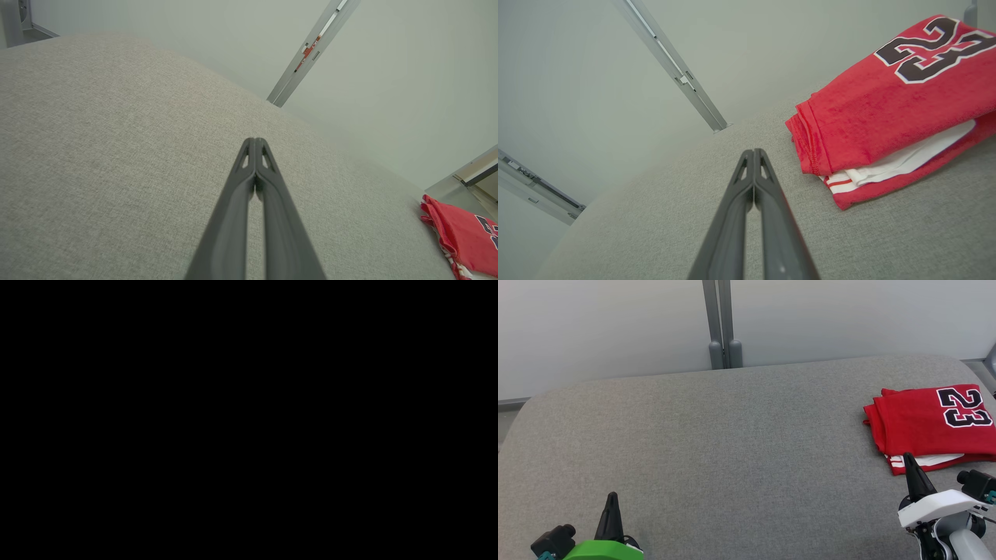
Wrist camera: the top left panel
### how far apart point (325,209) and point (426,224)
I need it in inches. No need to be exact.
around 13in

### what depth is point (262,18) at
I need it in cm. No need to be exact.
around 64cm

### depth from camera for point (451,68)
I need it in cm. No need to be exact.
around 66cm

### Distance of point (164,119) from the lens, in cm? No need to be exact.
around 25cm

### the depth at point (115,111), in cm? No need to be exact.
around 23cm

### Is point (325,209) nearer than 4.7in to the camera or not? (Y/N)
N

